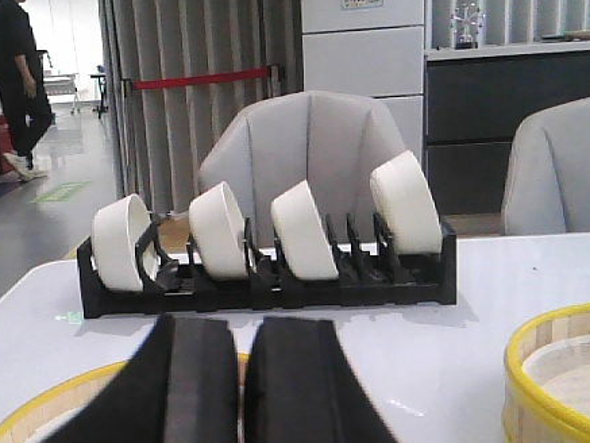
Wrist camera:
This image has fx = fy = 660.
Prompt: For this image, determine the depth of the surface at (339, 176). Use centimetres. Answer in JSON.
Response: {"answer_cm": 154.8}

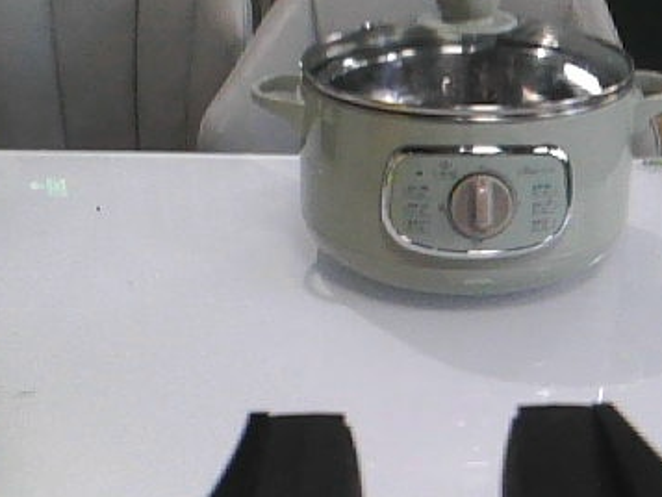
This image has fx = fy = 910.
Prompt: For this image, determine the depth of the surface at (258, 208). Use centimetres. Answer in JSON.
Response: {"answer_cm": 78.0}

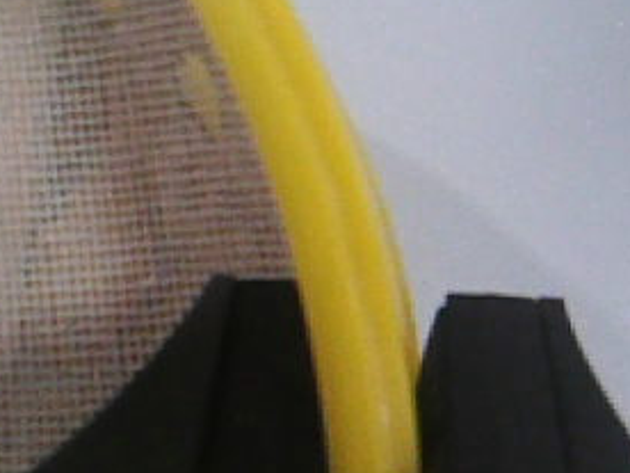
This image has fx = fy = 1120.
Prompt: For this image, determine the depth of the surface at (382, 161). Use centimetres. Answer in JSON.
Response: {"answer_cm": 25.8}

